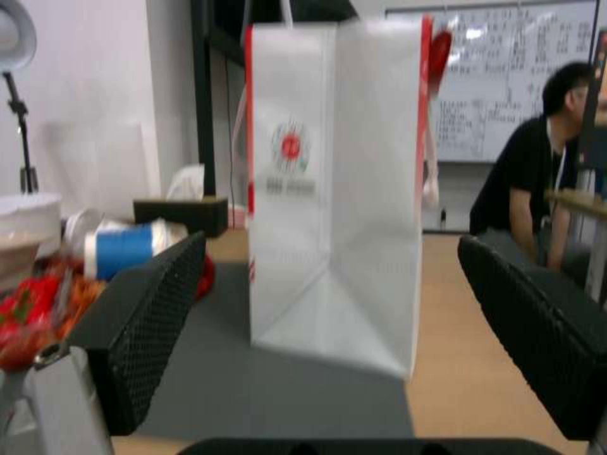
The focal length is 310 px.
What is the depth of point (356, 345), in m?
0.336
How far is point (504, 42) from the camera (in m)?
2.252
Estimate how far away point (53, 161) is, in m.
0.909
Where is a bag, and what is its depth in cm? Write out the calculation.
Location: (338, 92)
Opposite edges: (248, 189), (421, 197)
Size in pixels = √((421 - 248)² + (197 - 189)²) = 173 px
Physical size ≈ 18.5 cm
Depth = focal length × physical size / size in pixels = 310 × 18.5 / 173 = 33.2 cm
